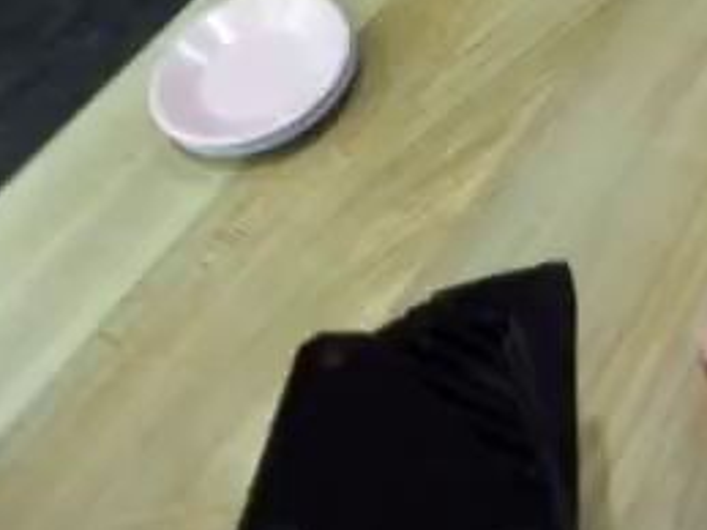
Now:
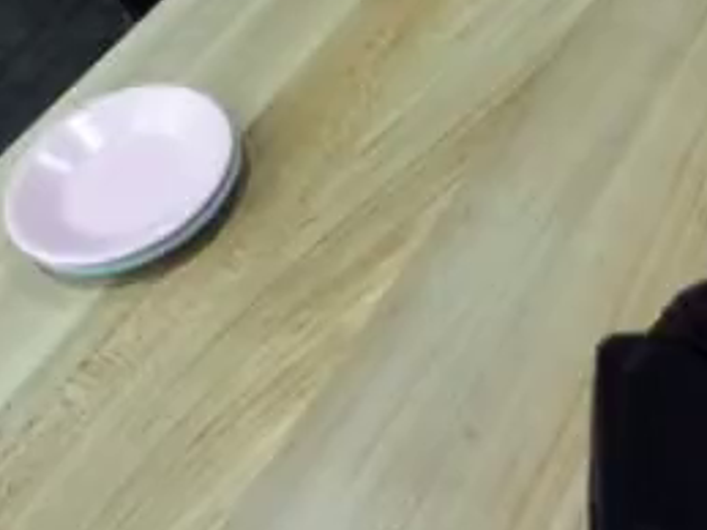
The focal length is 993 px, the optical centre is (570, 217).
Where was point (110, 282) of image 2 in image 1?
[241, 164]
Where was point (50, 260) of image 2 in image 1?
[189, 141]
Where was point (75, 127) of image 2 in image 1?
[210, 22]
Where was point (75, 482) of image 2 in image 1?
[213, 333]
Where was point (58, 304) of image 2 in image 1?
[196, 182]
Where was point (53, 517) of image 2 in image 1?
[195, 361]
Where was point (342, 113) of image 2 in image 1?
[448, 16]
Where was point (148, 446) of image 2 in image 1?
[275, 306]
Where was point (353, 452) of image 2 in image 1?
hidden
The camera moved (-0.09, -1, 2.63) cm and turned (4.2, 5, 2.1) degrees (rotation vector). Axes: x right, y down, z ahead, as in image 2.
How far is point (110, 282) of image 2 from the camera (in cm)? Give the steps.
Match in image 1: (241, 164)
Lens distortion: small
Corrected for the turn = (241, 164) rotated by (-4.2, -5, -2.1) degrees = (142, 250)
Disparity in x = 142 - 110 = 32 px
Pixels from centre = 142 - 570 = -428 px
Depth = (focal length * move right - pixels from centre * move ahead) / disparity = (993 * (-0.09) - (-428) * 2.63) / 32 = (-89.37 - (-1125.64)) / 32 = 1036.27 / 32 = 32.4 cm
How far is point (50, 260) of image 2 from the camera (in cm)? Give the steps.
Match in image 1: (189, 141)
Lens distortion: small
Corrected for the turn = (189, 141) rotated by (-4.2, -5, -2.1) degrees = (86, 229)
Disparity in x = 86 - 50 = 36 px
Pixels from centre = 86 - 570 = -484 px
Depth = (focal length * move right - pixels from centre * move ahead) / disparity = (993 * (-0.09) - (-484) * 2.63) / 36 = (-89.37 - (-1272.92)) / 36 = 1183.55 / 36 = 32.9 cm
